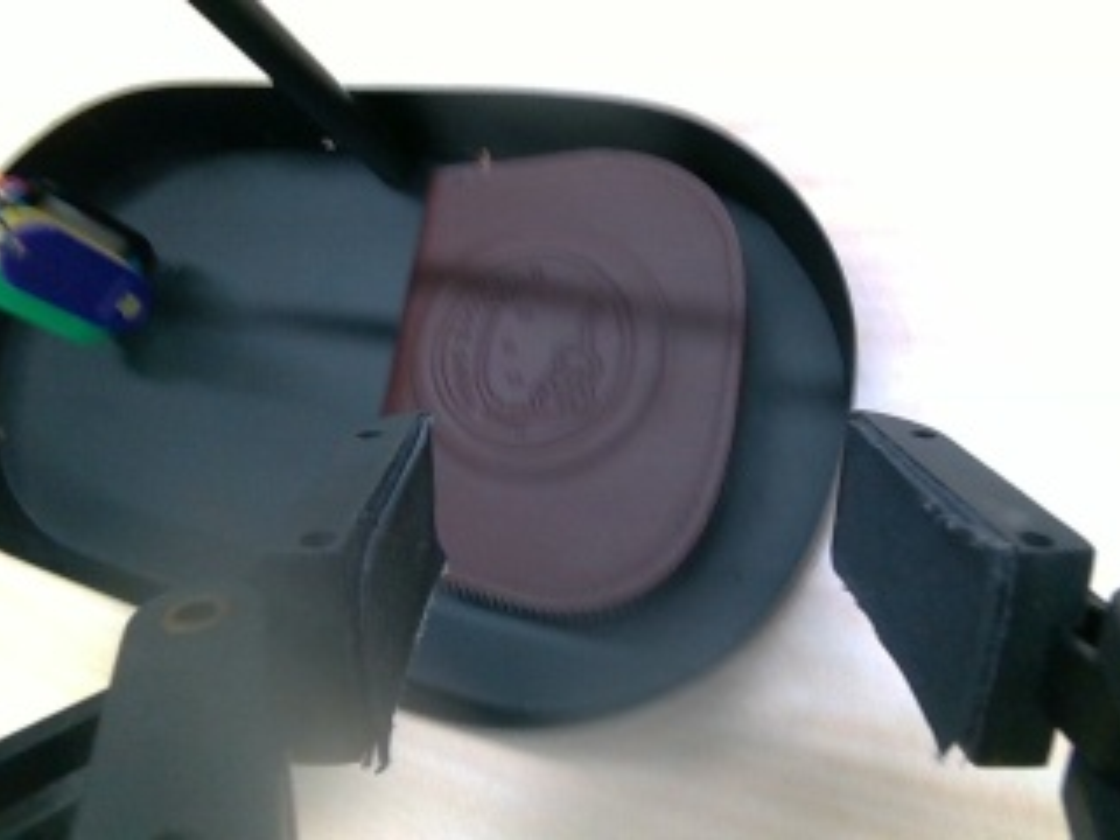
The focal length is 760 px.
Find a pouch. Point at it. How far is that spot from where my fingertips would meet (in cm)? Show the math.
Where the fingertips would meet: pixel (629, 463), depth ≈ 11.2 cm
Pouch: pixel (582, 348), depth ≈ 17.8 cm
Ahead = object depth − fingertip depth = 17.8 − 11.2 = 6.6 cm
Right of the fingertips ≈ -0.6 cm
Down from the fingertips ≈ -2.3 cm
Distance = √(ahead² + right² + down²) = √(6.6² + (-0.6)² + (-2.3)²) = 7.0 cm
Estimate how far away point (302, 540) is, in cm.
7.2
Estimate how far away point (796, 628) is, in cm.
17.0
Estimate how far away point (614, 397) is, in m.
0.174
